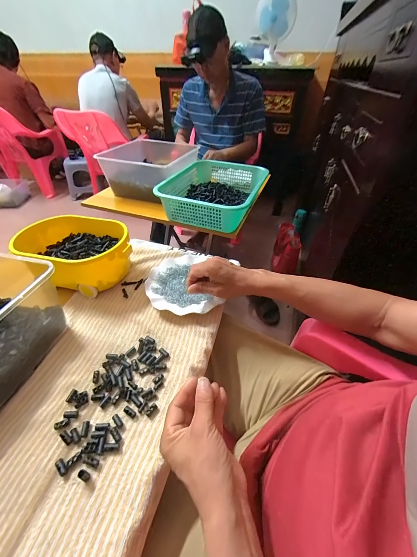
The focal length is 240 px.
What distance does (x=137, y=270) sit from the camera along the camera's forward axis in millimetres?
581

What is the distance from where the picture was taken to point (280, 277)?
0.433 meters

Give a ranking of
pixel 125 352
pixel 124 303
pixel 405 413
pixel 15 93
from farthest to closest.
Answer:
pixel 15 93
pixel 124 303
pixel 125 352
pixel 405 413

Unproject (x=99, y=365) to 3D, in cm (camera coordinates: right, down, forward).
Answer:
(-18.3, 14.5, 39.5)

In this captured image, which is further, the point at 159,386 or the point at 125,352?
the point at 125,352

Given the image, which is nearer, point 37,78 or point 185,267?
point 185,267

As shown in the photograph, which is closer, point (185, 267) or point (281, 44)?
point (185, 267)

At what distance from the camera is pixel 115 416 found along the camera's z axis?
1.099 feet

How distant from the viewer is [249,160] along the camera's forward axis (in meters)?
1.388

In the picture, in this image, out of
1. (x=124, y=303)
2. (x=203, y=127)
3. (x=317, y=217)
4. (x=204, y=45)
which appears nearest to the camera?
(x=124, y=303)

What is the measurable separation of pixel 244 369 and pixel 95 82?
1891 millimetres

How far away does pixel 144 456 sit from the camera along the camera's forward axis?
305 mm

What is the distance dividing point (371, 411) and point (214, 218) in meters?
0.559

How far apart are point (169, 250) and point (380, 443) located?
545 millimetres

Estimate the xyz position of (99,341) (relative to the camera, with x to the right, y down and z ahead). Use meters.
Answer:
(-0.199, 0.114, 0.429)

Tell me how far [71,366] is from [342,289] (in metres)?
0.481

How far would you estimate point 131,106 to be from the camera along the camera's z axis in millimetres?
1636

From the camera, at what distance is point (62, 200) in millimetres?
2046

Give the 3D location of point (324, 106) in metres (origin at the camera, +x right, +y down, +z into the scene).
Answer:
(0.658, -0.974, 1.338)

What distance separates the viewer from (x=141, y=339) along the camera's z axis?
16.75 inches

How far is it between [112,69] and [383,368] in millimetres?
2186

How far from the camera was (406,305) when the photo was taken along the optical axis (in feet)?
1.195

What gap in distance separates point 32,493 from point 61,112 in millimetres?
1828
